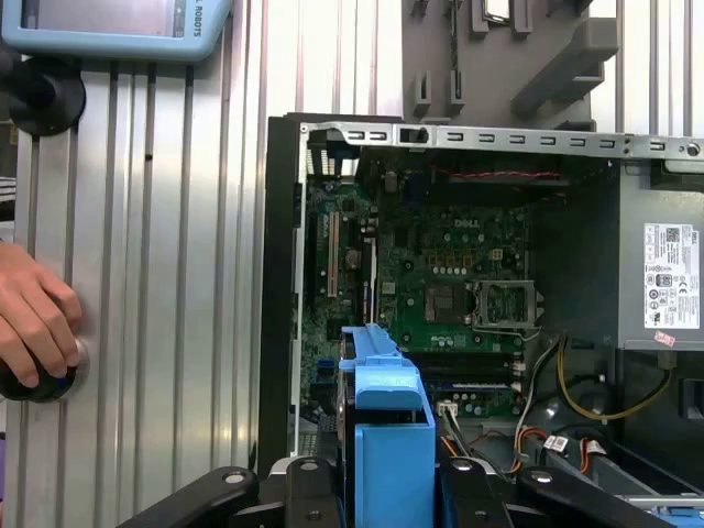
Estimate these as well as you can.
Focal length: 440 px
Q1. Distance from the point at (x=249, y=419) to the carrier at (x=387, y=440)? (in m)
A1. 0.38 metres.

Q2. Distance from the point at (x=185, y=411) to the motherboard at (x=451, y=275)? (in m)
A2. 0.32 metres.

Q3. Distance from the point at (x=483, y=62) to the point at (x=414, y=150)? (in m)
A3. 0.24 metres.

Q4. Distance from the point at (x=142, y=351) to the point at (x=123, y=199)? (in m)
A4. 0.16 metres.

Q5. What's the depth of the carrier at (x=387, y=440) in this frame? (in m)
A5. 0.11 metres.

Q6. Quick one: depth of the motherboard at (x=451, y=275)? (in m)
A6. 0.45 metres.

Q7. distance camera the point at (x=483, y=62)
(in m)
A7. 0.47 metres.

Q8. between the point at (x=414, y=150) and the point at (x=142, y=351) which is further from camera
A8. The point at (x=142, y=351).

